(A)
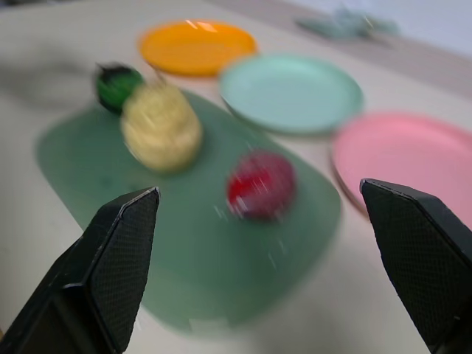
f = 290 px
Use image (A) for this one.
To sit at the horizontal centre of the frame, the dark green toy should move right.
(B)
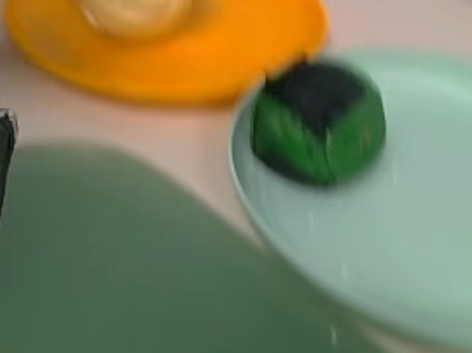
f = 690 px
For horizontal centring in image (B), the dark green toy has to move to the left.
